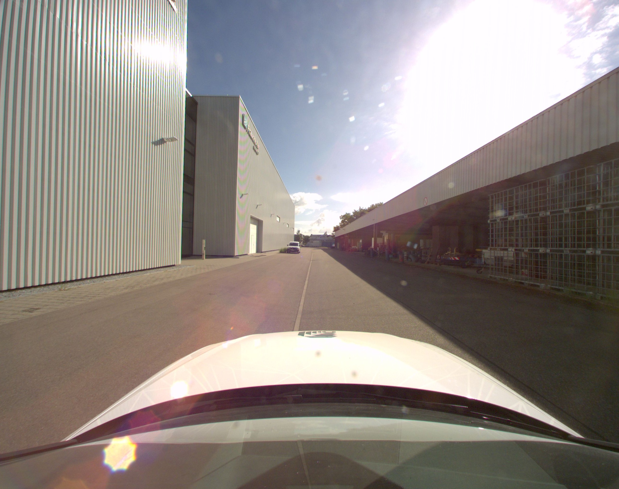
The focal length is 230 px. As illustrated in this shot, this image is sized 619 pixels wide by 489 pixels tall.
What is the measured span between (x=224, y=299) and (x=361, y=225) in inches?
1233

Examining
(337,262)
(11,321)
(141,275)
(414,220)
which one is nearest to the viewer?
(11,321)

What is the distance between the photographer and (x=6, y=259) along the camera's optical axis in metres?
5.32

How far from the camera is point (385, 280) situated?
9.49m

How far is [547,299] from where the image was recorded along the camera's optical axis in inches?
243

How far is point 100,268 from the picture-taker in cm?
769

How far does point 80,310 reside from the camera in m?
4.60

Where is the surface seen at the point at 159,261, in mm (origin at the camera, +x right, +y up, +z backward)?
(-7087, -824, -10639)

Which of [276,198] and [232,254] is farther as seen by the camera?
[276,198]

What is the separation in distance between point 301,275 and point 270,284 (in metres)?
2.76

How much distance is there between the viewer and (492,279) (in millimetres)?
9330

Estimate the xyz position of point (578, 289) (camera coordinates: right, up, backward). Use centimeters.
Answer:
(716, -125, -625)

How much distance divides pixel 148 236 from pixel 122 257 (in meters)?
1.52

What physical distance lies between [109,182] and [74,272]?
3.12 metres

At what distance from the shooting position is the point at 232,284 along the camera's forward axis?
8.11 meters

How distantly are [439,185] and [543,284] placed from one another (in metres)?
7.72

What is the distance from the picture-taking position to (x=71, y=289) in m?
6.15

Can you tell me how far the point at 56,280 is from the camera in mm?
6366

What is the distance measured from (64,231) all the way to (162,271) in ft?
12.4

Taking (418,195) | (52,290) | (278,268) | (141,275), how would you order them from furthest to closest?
1. (418,195)
2. (278,268)
3. (141,275)
4. (52,290)

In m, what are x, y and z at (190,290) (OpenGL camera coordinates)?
(-3.67, -1.38, -6.87)

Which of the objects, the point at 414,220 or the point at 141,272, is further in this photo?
the point at 414,220

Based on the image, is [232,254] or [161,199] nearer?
[161,199]
